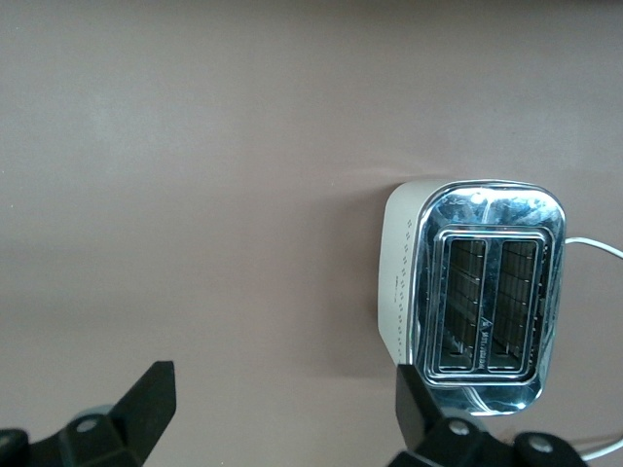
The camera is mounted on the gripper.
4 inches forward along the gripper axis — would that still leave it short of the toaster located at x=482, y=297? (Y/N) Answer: Y
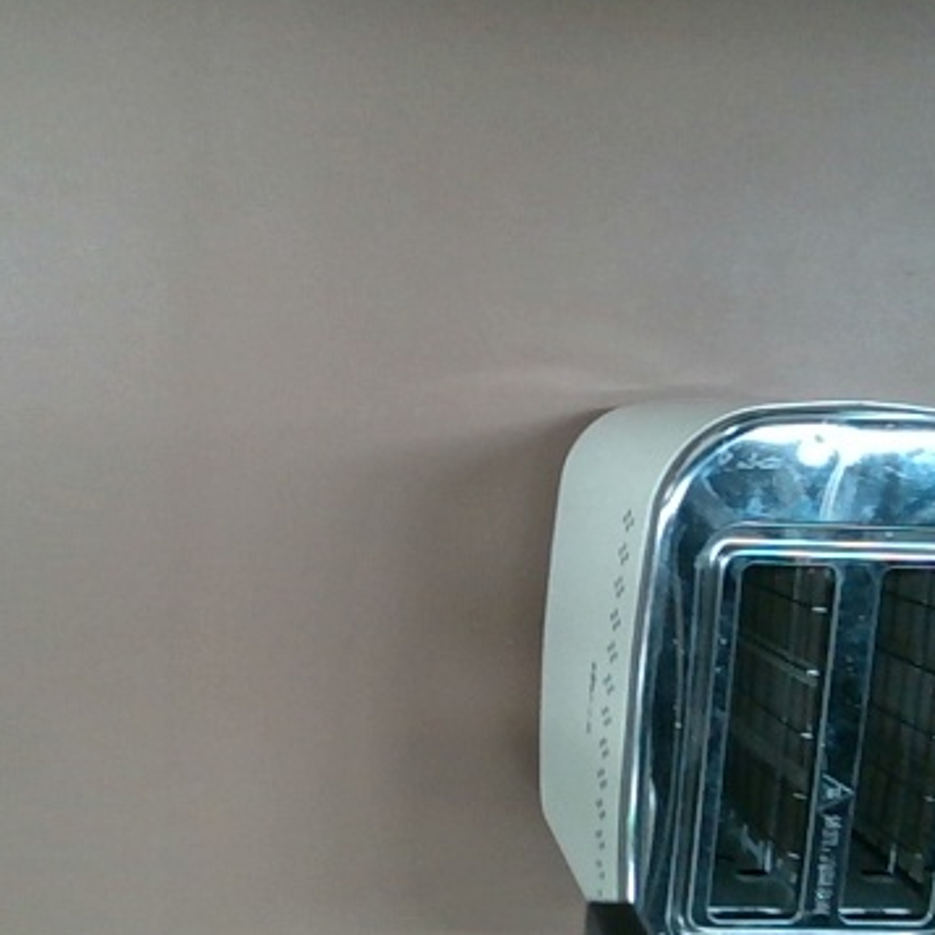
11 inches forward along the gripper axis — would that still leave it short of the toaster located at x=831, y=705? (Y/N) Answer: N
